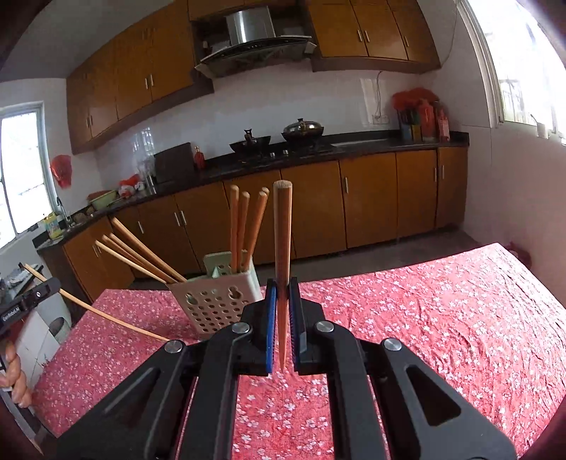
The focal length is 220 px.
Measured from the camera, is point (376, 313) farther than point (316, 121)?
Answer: no
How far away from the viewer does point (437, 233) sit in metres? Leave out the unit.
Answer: 1.58
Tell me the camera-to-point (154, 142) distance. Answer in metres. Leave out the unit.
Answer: 1.77
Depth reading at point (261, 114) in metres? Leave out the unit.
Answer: 1.70
